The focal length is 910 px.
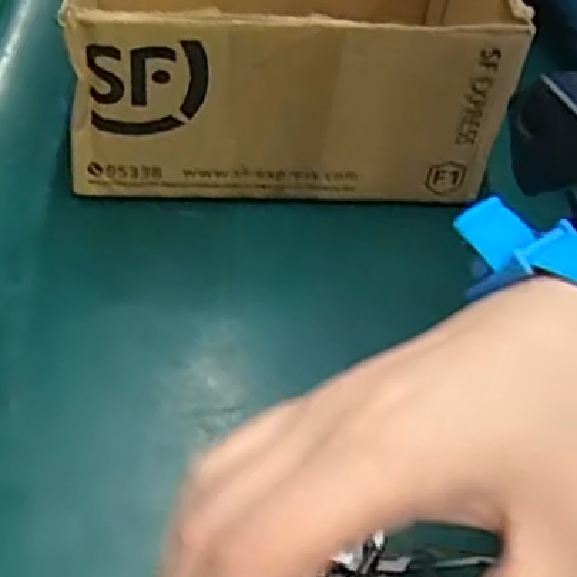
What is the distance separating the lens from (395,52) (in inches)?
14.95

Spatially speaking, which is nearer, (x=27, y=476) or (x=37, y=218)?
(x=27, y=476)

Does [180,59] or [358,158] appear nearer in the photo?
[180,59]

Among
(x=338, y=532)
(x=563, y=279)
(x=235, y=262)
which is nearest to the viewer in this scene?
(x=338, y=532)

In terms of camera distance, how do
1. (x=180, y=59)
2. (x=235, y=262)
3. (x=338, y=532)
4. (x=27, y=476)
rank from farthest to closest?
1. (x=235, y=262)
2. (x=180, y=59)
3. (x=27, y=476)
4. (x=338, y=532)

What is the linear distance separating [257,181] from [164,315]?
0.082 meters

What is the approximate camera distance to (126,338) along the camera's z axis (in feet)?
1.260

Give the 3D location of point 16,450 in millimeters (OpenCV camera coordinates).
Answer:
(-102, 61, 339)

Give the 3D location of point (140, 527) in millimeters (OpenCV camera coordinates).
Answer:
(-53, 84, 325)

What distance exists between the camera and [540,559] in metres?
0.216

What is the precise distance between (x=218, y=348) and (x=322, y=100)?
0.386ft

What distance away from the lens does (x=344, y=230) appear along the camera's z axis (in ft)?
1.447

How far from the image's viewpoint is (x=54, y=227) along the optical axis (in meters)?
0.421

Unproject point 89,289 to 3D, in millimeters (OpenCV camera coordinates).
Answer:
(-89, 1, 401)

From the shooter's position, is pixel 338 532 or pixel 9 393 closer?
pixel 338 532

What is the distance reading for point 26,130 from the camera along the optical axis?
0.463 meters

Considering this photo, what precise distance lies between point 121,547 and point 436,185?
223mm

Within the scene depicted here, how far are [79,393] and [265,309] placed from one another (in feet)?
0.296

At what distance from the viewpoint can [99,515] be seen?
329 mm

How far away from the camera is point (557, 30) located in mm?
545

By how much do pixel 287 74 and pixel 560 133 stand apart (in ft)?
0.481

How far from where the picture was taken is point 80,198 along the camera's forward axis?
43.2 cm
